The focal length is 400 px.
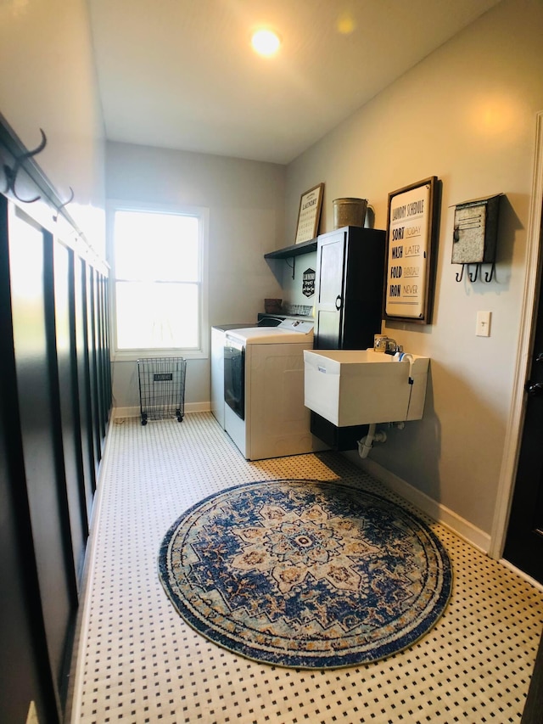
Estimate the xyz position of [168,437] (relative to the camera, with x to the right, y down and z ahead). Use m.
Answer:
(-0.93, 0.68, 3.59)

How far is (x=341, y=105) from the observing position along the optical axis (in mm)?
2979

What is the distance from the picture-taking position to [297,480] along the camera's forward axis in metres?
2.78

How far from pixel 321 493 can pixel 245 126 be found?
10.0ft

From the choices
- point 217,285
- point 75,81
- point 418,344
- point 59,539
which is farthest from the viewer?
point 217,285

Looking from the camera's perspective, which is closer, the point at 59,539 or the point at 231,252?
the point at 59,539

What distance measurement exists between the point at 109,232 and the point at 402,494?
3.46m

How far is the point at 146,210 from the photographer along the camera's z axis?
3963 mm

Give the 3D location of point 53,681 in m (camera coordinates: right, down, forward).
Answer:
(-0.55, 0.81, 1.00)

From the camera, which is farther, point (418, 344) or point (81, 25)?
point (418, 344)

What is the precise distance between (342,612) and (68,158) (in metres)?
2.10

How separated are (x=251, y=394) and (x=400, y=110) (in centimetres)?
215

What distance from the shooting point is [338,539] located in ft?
6.88

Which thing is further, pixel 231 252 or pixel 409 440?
pixel 231 252

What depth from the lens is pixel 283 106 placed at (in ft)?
10.00

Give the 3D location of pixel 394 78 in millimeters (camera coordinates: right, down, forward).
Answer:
(797, -1829, 2566)

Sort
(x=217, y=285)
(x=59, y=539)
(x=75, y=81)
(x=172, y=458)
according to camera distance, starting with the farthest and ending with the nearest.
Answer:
1. (x=217, y=285)
2. (x=172, y=458)
3. (x=75, y=81)
4. (x=59, y=539)

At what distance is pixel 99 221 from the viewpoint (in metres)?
3.05

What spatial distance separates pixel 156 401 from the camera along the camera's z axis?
422 cm

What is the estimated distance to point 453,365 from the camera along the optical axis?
2211 mm

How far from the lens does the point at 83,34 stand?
1939 mm

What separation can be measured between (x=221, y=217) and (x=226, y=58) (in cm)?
181

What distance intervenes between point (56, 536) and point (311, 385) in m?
1.74
